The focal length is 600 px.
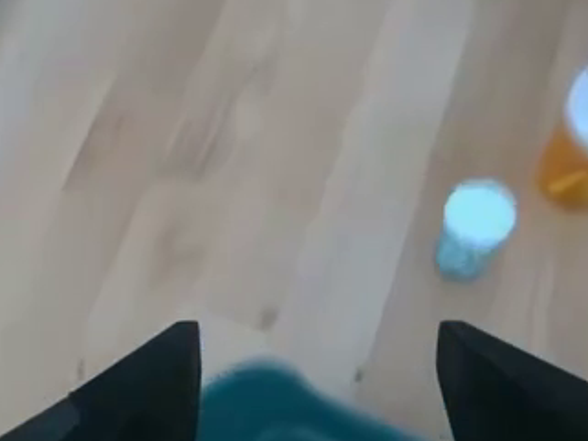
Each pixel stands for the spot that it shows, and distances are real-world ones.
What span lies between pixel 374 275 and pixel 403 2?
161mm

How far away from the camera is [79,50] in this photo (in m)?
0.358

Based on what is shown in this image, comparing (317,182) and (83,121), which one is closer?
(317,182)

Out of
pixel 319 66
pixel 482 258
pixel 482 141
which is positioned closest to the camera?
pixel 482 258

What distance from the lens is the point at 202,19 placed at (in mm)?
356

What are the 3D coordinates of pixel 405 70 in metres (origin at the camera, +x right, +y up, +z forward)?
(0.060, 0.081, 0.328)

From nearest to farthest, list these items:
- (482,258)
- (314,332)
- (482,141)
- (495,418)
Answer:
(495,418) < (482,258) < (314,332) < (482,141)

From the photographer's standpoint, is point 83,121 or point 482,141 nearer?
point 482,141

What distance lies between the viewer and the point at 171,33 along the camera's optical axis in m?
0.354

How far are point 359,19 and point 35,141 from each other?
0.199 meters

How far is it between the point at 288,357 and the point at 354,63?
6.49 inches

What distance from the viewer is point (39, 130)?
1.119 feet

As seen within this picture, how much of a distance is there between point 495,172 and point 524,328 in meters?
0.078

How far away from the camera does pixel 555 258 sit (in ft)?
0.930

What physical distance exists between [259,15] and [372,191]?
130 mm

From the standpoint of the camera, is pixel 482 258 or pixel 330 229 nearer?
pixel 482 258

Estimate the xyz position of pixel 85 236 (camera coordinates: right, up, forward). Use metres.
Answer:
(-0.113, -0.009, 0.314)

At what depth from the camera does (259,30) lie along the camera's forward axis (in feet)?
1.142

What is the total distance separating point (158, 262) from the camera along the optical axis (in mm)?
304

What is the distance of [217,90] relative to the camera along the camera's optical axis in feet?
1.105

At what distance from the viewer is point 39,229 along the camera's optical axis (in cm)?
31.9

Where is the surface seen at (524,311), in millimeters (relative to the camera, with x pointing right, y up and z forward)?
(106, -43, 276)

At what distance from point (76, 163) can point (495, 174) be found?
0.740 ft
